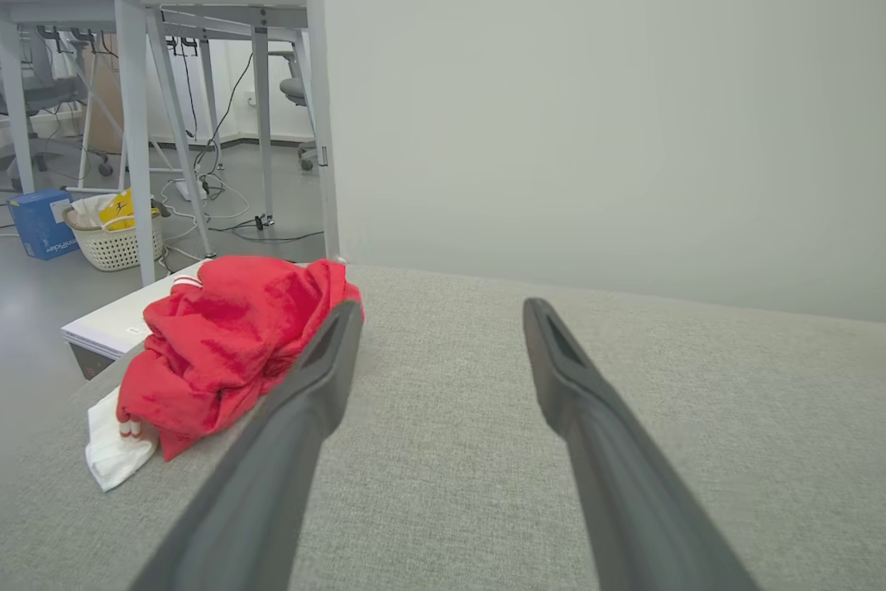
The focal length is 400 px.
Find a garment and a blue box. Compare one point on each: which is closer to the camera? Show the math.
Garment: at (233, 324), depth ≈ 29.6 cm
Blue box: at (46, 234), depth ≈ 129.1 cm
Depths: 29.6 < 129.1
Closer: garment
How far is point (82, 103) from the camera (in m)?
2.093
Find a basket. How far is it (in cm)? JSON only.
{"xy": [108, 247], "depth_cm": 122.6}
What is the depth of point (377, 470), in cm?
24.6
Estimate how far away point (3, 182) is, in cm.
204.3
